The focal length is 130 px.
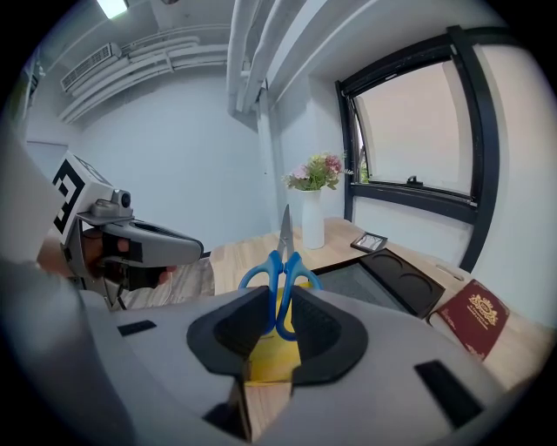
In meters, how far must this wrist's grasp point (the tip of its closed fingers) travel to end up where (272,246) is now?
0.49

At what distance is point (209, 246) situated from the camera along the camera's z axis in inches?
70.87

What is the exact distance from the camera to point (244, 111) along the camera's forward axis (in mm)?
1460

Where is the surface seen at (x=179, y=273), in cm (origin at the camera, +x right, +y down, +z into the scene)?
(-140.6, 71.3, 152.3)

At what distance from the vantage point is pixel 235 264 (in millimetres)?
488

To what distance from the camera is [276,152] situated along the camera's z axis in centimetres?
146.6

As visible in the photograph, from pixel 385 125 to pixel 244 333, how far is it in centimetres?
123.6

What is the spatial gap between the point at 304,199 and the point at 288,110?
3.911ft

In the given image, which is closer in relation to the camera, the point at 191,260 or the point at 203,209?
the point at 191,260

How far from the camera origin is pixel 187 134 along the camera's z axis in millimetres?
1320

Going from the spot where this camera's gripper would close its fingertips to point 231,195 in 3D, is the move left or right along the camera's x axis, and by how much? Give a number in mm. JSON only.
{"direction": "left", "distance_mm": 651}

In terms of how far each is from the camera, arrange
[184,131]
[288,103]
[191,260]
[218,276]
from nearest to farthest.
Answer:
[191,260]
[218,276]
[288,103]
[184,131]

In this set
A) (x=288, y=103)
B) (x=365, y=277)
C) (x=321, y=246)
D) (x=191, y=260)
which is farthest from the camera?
(x=288, y=103)

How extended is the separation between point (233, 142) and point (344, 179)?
1463 millimetres

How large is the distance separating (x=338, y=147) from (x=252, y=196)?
1278 mm

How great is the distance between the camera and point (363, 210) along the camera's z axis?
0.97 meters

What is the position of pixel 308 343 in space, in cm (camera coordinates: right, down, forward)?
(2.0, 8.5, 7.2)

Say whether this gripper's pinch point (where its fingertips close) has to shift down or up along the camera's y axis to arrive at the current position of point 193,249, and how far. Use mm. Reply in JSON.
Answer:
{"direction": "up", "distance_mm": 23}

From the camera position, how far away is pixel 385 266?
265mm

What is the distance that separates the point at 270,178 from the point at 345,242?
1.14 m

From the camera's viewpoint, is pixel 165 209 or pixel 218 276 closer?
pixel 218 276

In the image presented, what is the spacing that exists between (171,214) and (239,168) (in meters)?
1.14

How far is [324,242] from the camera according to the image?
1.838ft

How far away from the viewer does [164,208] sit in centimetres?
145.2

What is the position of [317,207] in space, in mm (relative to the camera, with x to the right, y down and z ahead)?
(138, -54, 474)

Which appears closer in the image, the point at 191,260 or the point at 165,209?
the point at 191,260

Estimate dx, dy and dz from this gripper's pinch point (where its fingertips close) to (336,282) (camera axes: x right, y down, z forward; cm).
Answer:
(13.5, 8.4, 16.4)
